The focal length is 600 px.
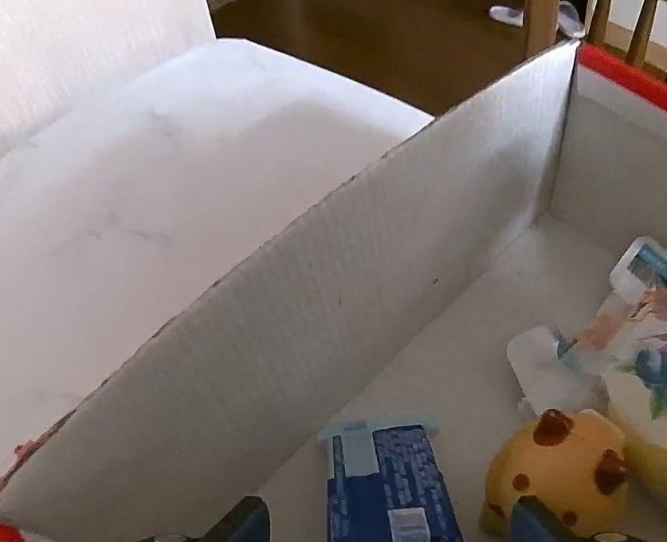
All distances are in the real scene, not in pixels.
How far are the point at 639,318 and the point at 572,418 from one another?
0.059 m

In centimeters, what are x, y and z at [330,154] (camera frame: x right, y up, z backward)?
(-0.3, 7.3, -36.5)

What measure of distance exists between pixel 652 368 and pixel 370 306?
0.106m

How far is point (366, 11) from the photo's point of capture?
6.713ft

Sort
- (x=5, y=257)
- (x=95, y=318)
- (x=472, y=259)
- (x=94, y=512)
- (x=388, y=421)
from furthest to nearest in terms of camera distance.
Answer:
(x=5, y=257)
(x=95, y=318)
(x=472, y=259)
(x=388, y=421)
(x=94, y=512)

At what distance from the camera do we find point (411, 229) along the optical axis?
0.713 ft

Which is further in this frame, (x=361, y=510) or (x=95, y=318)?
(x=95, y=318)

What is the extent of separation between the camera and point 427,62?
1.785 metres

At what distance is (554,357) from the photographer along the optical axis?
23.8cm

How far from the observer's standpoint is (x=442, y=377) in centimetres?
25.5

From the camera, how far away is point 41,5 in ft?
2.988

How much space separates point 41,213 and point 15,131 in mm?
797

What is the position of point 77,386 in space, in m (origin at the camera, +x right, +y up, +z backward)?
(-0.132, -0.054, -0.281)

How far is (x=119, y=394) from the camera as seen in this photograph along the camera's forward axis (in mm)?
149

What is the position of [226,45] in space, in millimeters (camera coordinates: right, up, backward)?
(-91, 191, -469)

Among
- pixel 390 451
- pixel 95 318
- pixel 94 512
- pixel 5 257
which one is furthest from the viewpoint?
pixel 5 257

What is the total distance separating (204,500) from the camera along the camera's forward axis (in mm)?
203

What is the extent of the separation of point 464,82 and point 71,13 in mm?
1139

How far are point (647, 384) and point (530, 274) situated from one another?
111mm

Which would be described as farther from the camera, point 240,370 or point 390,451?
point 390,451

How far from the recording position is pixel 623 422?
0.178m

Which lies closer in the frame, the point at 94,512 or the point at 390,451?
the point at 94,512

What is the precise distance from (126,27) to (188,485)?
1098mm
